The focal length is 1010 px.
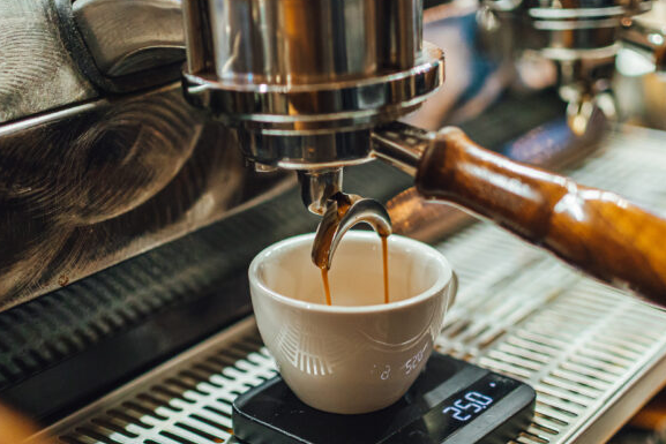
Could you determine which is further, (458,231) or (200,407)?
(458,231)

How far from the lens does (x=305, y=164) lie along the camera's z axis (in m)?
0.44

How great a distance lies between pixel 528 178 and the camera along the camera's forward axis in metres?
0.39

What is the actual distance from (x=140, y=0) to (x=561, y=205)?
0.26m

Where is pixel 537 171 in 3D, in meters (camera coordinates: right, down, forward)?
(0.08, -0.02, 0.39)

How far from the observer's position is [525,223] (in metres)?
0.38

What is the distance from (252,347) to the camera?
24.4 inches

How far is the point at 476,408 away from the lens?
51 cm

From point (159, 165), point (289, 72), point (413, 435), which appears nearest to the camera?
point (289, 72)

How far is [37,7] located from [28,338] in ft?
0.55

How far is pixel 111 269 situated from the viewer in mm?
561

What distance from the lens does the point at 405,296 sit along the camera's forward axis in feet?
1.80

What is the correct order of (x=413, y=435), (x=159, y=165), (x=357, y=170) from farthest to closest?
1. (x=357, y=170)
2. (x=159, y=165)
3. (x=413, y=435)

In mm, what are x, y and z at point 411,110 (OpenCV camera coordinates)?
(33, -47, 432)

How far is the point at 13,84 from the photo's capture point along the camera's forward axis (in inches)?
19.5

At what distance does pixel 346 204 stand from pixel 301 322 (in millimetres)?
61

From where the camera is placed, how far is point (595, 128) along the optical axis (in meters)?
0.96

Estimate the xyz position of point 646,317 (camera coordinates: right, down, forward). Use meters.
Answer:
(0.20, 0.06, 0.65)

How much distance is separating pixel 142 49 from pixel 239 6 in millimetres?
152

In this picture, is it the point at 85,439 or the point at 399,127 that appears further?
the point at 85,439

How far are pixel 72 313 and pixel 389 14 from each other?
0.82ft

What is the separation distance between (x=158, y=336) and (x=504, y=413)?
21 centimetres
